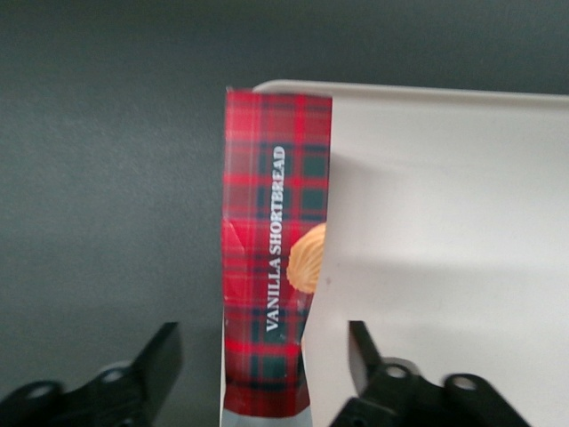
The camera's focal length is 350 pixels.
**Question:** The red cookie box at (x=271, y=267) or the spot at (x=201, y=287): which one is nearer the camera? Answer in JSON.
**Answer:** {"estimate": "red cookie box at (x=271, y=267)"}

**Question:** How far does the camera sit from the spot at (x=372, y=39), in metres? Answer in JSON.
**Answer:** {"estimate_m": 0.23}

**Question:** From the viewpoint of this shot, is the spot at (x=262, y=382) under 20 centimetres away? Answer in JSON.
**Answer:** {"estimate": true}

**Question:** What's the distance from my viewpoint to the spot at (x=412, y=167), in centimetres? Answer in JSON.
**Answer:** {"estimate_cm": 24}

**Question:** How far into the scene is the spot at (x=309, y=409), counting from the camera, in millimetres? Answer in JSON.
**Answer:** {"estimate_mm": 129}

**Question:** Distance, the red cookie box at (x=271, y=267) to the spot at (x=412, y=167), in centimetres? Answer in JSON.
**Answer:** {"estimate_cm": 16}

